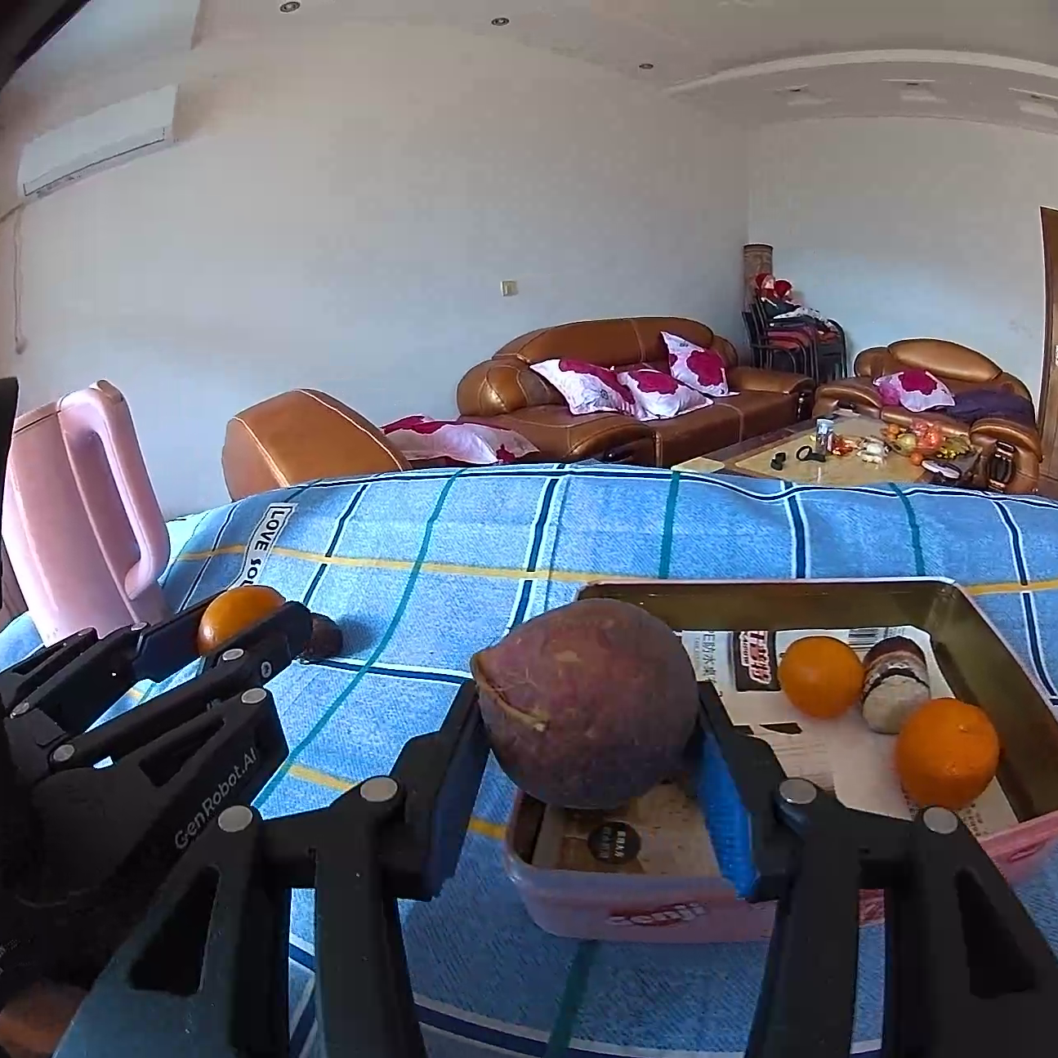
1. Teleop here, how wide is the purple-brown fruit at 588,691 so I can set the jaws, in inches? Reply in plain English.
Side to side, the width of the purple-brown fruit at 588,691 is about 1.7 inches.
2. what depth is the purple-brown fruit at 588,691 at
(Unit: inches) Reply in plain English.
The distance between the lens and the purple-brown fruit at 588,691 is 3.6 inches.
